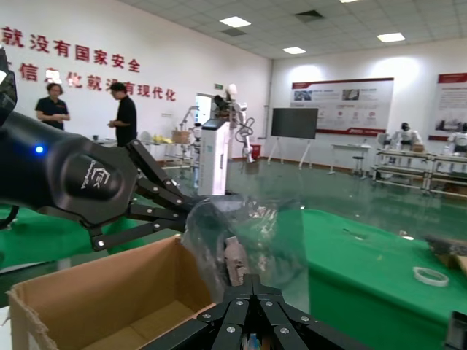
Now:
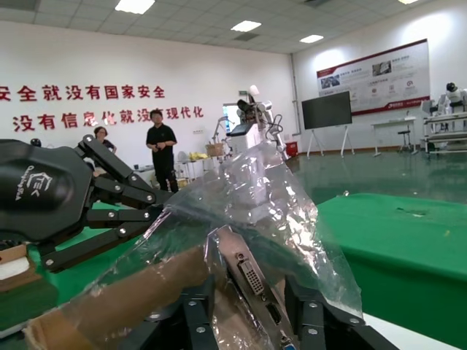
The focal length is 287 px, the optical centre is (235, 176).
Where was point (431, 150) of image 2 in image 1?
[377, 179]
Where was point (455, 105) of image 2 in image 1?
[405, 143]
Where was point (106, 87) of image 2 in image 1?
[77, 46]
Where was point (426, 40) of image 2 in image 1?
[393, 79]
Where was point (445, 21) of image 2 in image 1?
[413, 66]
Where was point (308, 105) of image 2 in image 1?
[278, 113]
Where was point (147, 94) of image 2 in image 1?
[121, 65]
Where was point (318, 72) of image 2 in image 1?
[293, 84]
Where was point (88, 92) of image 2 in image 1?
[56, 47]
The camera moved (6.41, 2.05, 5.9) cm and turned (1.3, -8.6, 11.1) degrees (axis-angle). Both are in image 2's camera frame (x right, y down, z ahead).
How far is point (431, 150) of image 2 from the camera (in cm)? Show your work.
Same point in image 1: (377, 179)
Lens distortion: small
With the camera's turn undone = (377, 179) rotated by (-1.3, 8.6, -11.1) degrees = (433, 152)
Parallax in x = 433 - 431 = 2 px, too small to triangulate
Estimated depth ~ 572.0 cm
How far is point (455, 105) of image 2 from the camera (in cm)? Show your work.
Same point in image 1: (405, 143)
Lens distortion: small
With the camera's turn undone = (405, 143) rotated by (-1.3, 8.6, -11.1) degrees = (458, 106)
Parallax in x = 458 - 455 = 3 px, too small to triangulate
Estimated depth ~ 528.6 cm
